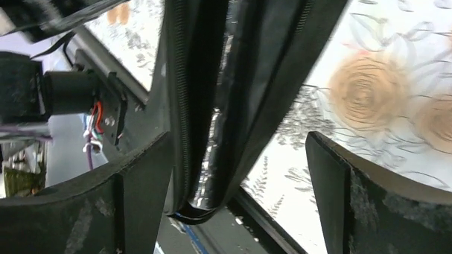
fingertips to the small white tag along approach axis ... 1.6 centimeters
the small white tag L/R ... left
